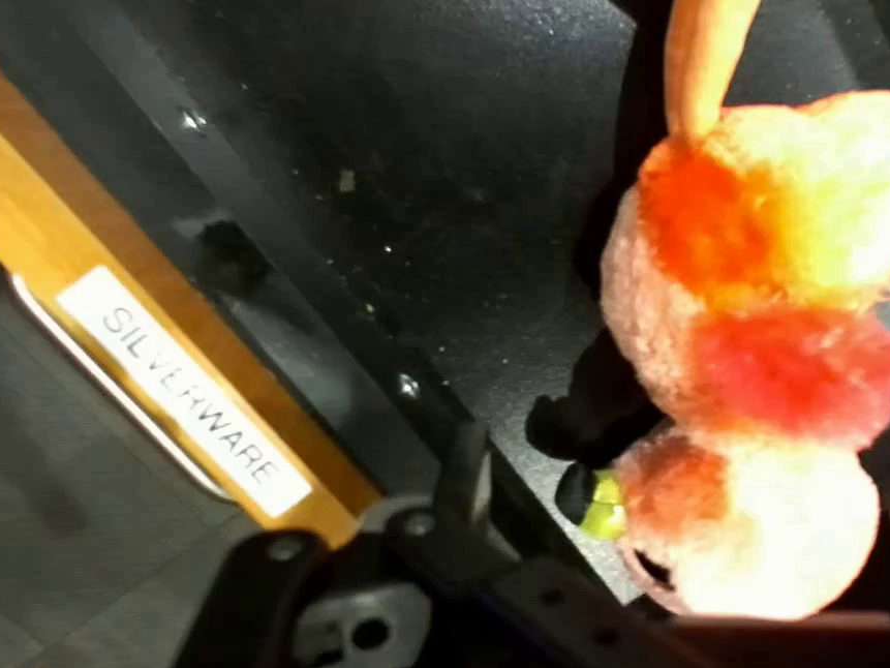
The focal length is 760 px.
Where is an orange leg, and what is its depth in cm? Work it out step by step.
Position in the image: (707, 63)
Endpoints: (664, 55), (733, 72)
Size in the image = √((733 − 664)² + (72 − 55)²) = 71 px
Physical size ≈ 1.9 cm
Depth = focal length × physical size ÷ size in the image = 760 × 1.9 ÷ 71 = 20.3 cm
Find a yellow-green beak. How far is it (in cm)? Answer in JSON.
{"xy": [604, 505], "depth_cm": 25.6}
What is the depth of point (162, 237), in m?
0.187
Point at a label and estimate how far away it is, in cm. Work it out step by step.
Position in the image: (186, 388)
Endpoints: (78, 281), (293, 504)
Size in the image = √((293 − 78)² + (504 − 281)²) = 310 px
Physical size ≈ 7.1 cm
Depth = focal length × physical size ÷ size in the image = 760 × 7.1 ÷ 310 = 17.4 cm
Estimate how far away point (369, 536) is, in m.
0.118
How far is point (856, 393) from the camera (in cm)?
19.1
